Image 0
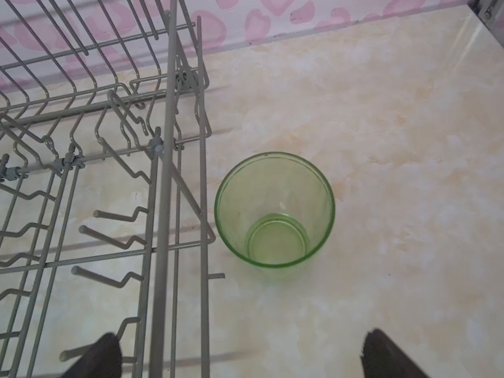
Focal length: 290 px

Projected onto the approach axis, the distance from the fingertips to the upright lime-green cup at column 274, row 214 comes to 0.182m.
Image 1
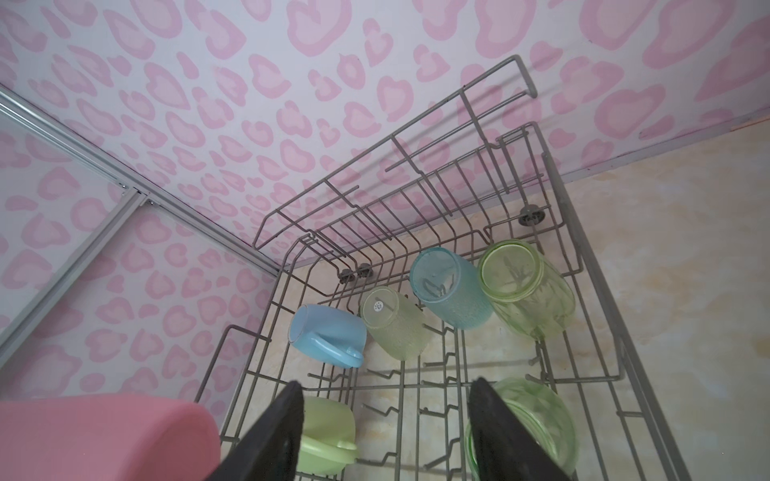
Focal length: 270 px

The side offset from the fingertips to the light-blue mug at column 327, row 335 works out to 0.080m to the left.
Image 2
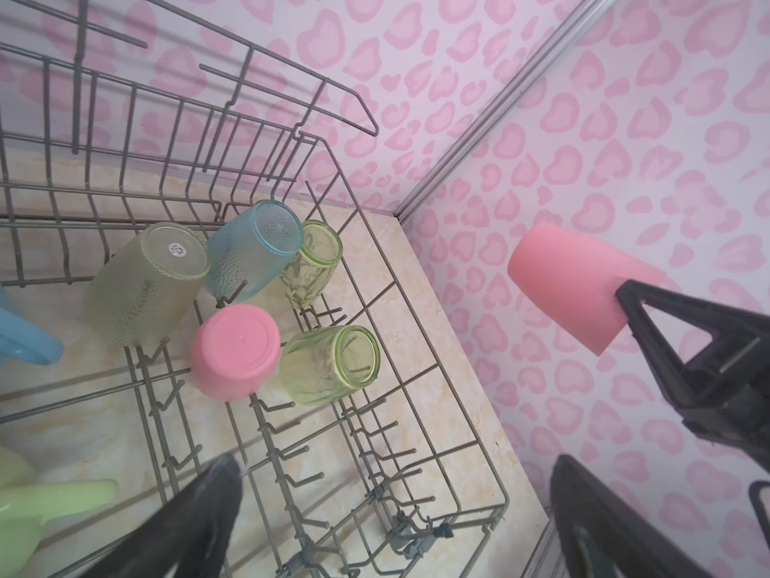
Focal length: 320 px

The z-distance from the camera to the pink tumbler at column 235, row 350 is 0.256m.
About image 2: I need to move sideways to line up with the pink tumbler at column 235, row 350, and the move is 0.122m to the left.
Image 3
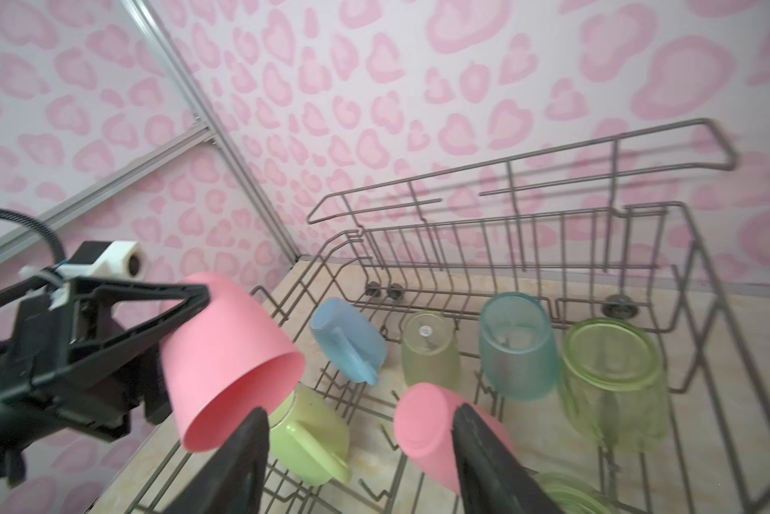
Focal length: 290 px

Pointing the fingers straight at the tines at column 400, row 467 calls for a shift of 0.057m to the right and 0.288m down.
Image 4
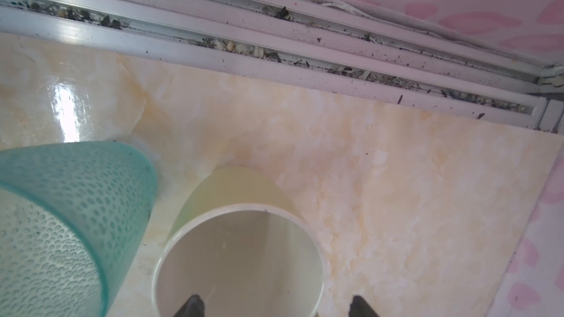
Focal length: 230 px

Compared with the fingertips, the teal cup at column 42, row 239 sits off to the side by 0.139m to the left.
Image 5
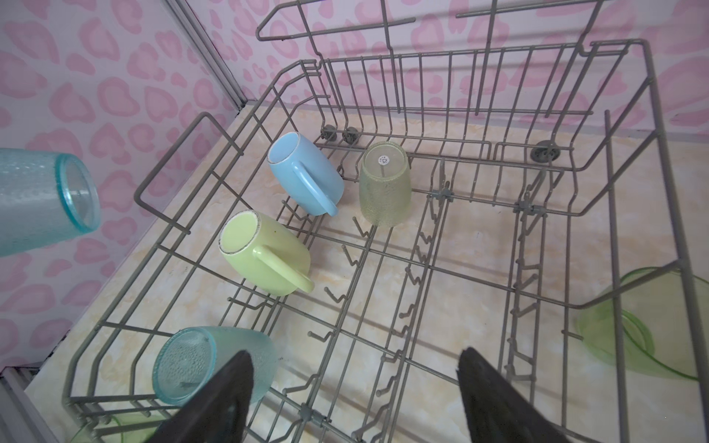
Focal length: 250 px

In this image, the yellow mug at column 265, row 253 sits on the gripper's left.
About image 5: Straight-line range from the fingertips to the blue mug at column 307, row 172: 0.268m.
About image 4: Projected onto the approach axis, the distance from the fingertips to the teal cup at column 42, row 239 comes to 0.050m.
